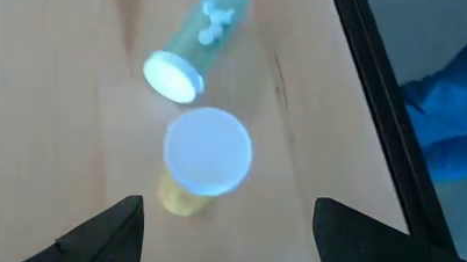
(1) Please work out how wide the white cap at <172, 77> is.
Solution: 2.8 centimeters
